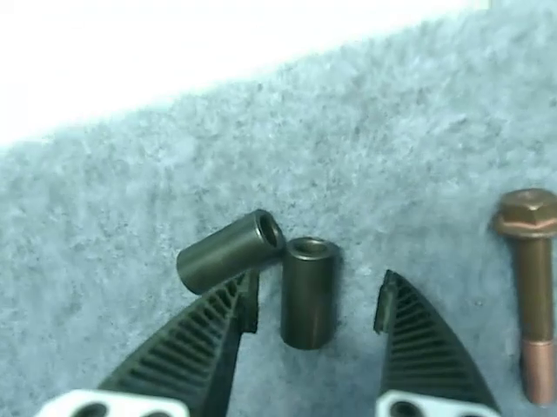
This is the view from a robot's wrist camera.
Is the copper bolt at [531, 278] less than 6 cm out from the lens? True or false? false
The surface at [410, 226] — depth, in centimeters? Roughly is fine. approx. 13 cm
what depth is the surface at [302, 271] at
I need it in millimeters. approx. 126 mm
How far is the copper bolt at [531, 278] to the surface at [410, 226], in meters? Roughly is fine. approx. 0.04 m
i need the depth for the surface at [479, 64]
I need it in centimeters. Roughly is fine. approx. 11 cm
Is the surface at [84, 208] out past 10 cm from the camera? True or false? true
